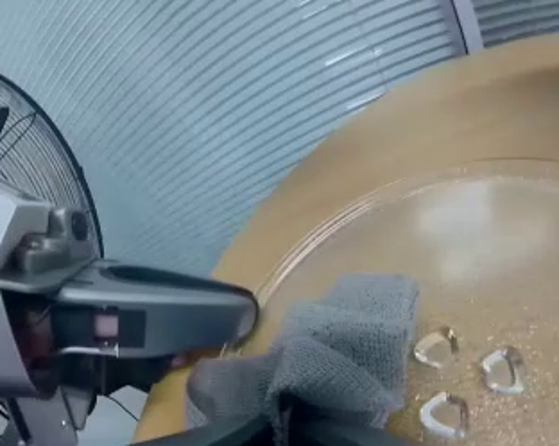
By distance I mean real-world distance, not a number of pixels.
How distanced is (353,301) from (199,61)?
52.4 cm

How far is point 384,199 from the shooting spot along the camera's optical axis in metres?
0.180

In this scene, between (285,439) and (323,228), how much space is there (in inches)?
5.46

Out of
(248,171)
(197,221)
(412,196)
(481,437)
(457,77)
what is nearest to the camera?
(481,437)

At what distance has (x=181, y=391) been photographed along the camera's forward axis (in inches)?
5.92

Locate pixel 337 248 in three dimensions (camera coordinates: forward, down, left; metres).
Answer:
(0.170, 0.015, -0.037)

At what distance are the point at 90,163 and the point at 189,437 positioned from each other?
73.7cm

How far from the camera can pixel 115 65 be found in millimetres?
479

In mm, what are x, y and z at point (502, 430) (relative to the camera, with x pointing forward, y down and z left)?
(58, 65, -76)

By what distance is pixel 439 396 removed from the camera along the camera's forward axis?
0.078 metres

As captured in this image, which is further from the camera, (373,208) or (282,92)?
(282,92)

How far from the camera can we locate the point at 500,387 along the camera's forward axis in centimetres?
6.8

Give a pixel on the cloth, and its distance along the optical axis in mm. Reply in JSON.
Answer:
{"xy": [334, 334], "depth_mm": 109}

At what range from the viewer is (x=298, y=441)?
75 millimetres

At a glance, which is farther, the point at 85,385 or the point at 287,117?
the point at 287,117

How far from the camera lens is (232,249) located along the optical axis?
0.835 ft

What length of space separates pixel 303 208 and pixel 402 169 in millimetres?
87

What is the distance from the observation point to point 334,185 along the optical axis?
24.0 cm
